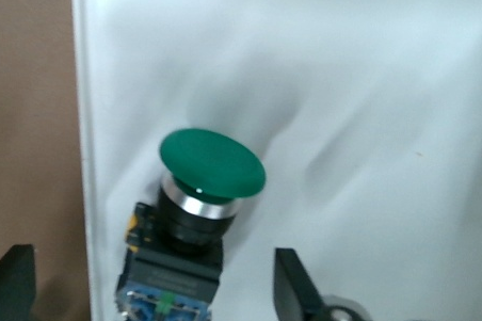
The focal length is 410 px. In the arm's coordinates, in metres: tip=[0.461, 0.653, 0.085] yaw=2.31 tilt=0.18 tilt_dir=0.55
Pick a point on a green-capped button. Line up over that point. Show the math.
Green-capped button: pixel (197, 218)
Spot straight below the gripper: (163, 215)
Error right in the picture ≈ 0.017 m
Error up in the picture ≈ 0.002 m
Picture right, in the arm's axes = (cos(yaw), sin(yaw)) = (cos(2.31), sin(2.31)) = (-0.674, 0.739)
Picture up, in the arm's axes = (-sin(yaw), cos(yaw)) = (-0.739, -0.674)
Move = error right · picture right + error up · picture up = 0.017 · (-0.674, 0.739) + 0.002 · (-0.739, -0.674) = (-0.013, 0.011) m
New position = tip + move = (0.461, 0.653) + (-0.013, 0.011) = (0.448, 0.664) m
Distance to move = √((-0.013)² + 0.011²) = 0.017 m
Lined up before the move (within 0.02 m)? 0.017 < 0.02, so yes
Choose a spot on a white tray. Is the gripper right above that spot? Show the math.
White tray: pixel (352, 44)
Spot straight below the gripper: (163, 215)
Error right in the picture ≈ 0.096 m
Error up in the picture ≈ 0.075 m
Picture right, in the arm's axes = (cos(yaw), sin(yaw)) = (cos(2.31), sin(2.31)) = (-0.674, 0.739)
Picture up, in the arm's axes = (-sin(yaw), cos(yaw)) = (-0.739, -0.674)
Move = error right · picture right + error up · picture up = 0.096 · (-0.674, 0.739) + 0.075 · (-0.739, -0.674) = (-0.120, 0.020) m
New position = tip + move = (0.461, 0.653) + (-0.120, 0.020) = (0.341, 0.673) m
Distance to move = √((-0.120)² + 0.020²) = 0.122 m
Lined up (within 0.02 m)? 0.122 ≥ 0.02, so no
